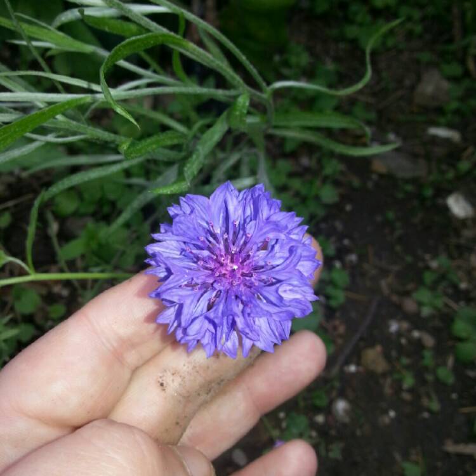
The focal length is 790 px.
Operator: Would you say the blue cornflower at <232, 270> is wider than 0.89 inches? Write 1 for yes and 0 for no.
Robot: 1
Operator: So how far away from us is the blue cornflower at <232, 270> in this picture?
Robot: 20.6 centimetres from the camera.
